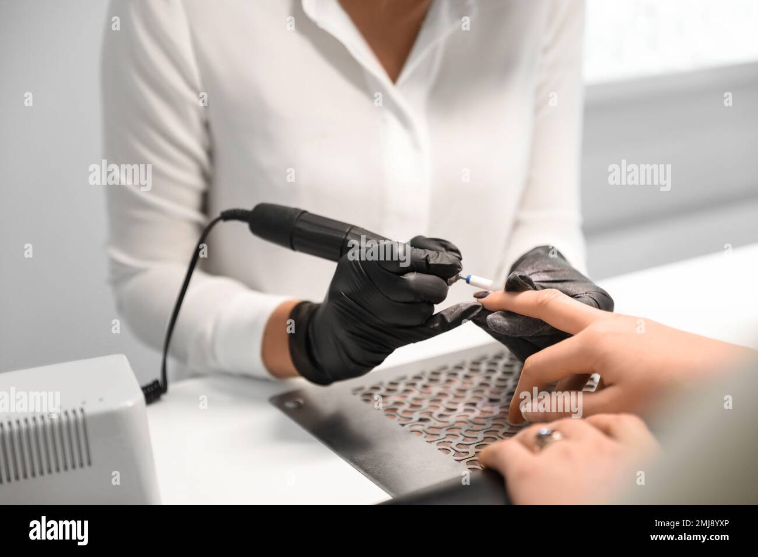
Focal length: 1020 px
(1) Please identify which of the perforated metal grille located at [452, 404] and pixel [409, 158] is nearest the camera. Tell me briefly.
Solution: The perforated metal grille located at [452, 404] sits closer.
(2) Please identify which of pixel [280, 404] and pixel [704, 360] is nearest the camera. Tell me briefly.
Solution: Pixel [704, 360] sits closer.
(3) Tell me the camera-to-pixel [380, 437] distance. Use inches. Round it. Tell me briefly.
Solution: I'd say 26 inches.
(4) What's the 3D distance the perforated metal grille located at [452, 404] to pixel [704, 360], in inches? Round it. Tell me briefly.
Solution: It's about 7 inches.
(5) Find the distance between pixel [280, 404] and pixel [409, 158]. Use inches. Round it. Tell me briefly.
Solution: Approximately 10 inches.
